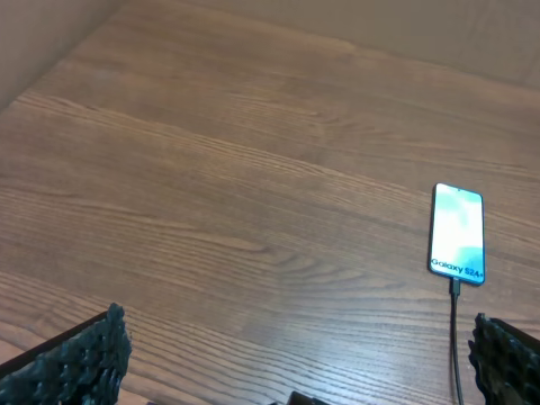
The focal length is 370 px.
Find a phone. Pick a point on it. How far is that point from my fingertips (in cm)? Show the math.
Where the fingertips would meet: at (300, 332), depth ≈ 9.5 cm
Phone: at (456, 260), depth ≈ 49.7 cm
Ahead = object depth - fingertip depth = 49.7 - 9.5 = 40.2 cm
Right of the fingertips ≈ 20.9 cm
Down from the fingertips ≈ 4.4 cm
Total distance = √(ahead² + right² + down²) = √(40.2² + 20.9² + 4.4²) = 45.5 cm
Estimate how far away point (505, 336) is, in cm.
8.2
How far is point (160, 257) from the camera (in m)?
0.457
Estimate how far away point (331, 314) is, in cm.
44.2
